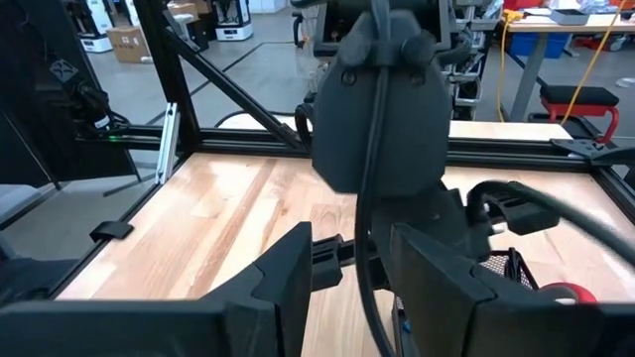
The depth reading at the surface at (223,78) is 1.8 ft.
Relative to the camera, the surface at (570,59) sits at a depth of 11.5 ft.
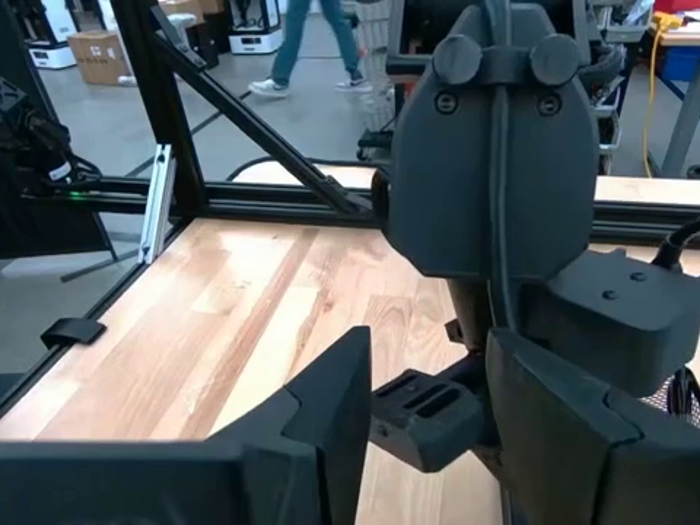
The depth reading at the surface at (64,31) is 14.4 ft.
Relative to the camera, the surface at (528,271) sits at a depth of 0.4 ft.
